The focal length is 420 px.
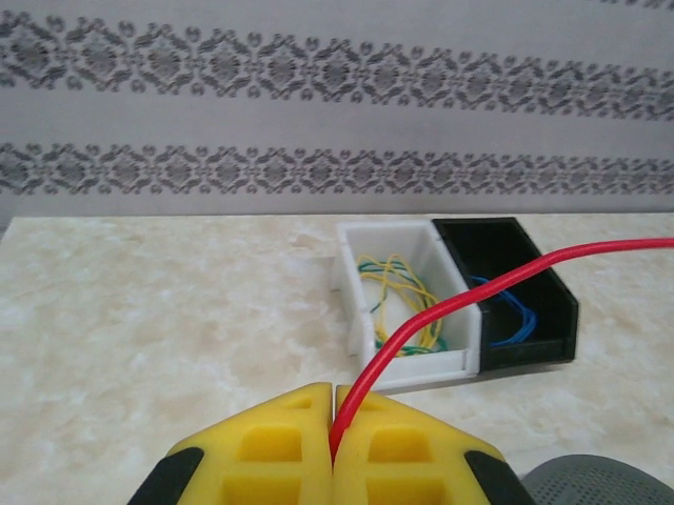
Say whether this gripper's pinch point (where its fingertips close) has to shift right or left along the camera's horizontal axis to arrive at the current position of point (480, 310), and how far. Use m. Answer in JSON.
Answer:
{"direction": "right", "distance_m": 0.149}

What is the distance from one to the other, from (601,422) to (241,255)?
445mm

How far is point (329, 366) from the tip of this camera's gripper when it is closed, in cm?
34.8

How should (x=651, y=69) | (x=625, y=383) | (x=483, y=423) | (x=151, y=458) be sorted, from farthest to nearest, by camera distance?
(x=651, y=69) > (x=625, y=383) > (x=483, y=423) > (x=151, y=458)

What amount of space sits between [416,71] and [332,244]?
0.776 ft

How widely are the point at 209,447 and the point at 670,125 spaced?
0.786 meters

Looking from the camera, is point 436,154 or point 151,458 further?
point 436,154

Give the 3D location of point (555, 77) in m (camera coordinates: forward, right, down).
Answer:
(0.515, 0.284, -0.225)

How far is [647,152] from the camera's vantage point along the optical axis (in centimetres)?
63.8

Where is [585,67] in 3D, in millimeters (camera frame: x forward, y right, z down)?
(513, 320, -236)

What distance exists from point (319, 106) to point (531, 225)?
1.293 feet

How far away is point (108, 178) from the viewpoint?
0.498 metres

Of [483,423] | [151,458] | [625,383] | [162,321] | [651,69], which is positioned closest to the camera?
[151,458]

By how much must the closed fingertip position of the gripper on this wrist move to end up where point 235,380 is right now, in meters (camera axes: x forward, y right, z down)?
(0.313, -0.094, 0.088)

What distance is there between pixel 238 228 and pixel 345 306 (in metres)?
0.187

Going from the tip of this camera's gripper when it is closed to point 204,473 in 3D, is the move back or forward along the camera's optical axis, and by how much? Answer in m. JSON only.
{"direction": "back", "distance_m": 0.035}

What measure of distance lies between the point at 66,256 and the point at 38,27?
0.782ft

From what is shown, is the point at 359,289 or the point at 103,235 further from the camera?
the point at 103,235

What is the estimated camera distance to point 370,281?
1.683 feet

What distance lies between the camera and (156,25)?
0.393 m

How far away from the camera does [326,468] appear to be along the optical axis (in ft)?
0.203

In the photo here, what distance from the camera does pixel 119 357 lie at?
0.406 metres

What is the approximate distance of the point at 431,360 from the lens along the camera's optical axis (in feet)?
1.330

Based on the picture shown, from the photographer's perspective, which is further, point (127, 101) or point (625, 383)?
point (625, 383)

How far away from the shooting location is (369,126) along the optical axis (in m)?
0.517

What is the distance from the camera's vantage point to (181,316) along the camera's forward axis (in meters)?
0.449

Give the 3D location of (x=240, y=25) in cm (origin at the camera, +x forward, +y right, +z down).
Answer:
(40.7, -8.9, -22.8)
